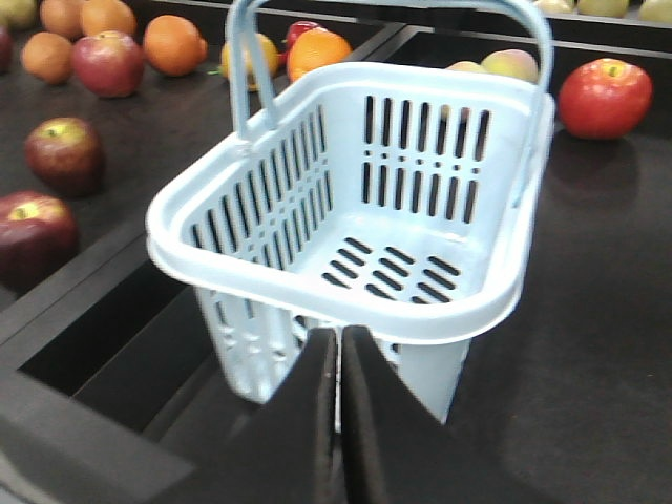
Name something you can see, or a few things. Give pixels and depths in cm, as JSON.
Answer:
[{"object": "pale blue plastic shopping basket", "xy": [275, 179], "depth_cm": 40.6}, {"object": "glossy red apple", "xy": [604, 97], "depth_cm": 58.9}]

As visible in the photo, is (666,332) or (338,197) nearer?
(666,332)

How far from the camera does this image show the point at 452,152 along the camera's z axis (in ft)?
1.49

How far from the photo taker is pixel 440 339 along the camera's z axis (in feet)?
0.70

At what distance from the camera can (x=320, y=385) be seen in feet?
0.29

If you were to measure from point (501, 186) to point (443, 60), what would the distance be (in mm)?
444

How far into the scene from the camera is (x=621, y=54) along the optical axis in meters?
0.69

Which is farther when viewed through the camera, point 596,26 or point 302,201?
point 596,26

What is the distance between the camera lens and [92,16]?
3.095 ft

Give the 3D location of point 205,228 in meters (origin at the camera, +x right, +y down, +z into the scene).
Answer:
(-0.077, -0.005, 0.314)

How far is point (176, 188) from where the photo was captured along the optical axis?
29.6 cm

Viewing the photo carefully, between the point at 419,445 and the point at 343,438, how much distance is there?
0.04m

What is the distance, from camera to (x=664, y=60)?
66.7 centimetres

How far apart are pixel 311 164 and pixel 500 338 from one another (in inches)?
8.26

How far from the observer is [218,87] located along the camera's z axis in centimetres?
81.8

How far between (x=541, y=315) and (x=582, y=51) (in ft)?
1.50

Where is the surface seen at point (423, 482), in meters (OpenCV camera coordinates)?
(0.011, 0.029, 0.062)

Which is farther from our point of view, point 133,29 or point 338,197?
point 133,29
